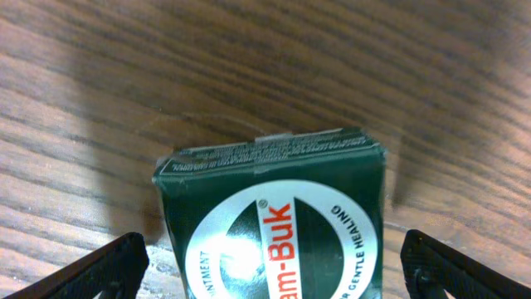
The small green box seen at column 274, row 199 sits 3.2 cm from the gripper's fingertips.
